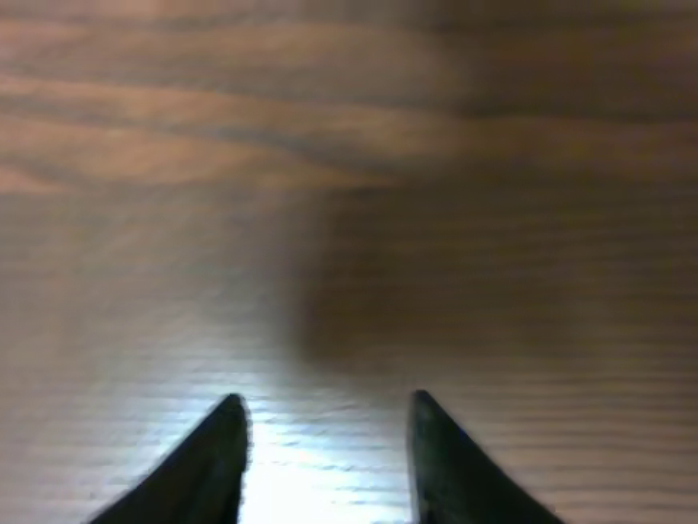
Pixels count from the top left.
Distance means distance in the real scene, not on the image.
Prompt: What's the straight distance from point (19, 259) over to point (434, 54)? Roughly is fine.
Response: Roughly 144 millimeters.

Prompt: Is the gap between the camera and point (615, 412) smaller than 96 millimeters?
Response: No.

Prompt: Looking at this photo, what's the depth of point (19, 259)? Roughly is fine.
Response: Roughly 141 millimeters.

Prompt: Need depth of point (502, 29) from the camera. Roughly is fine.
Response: Roughly 145 millimeters.

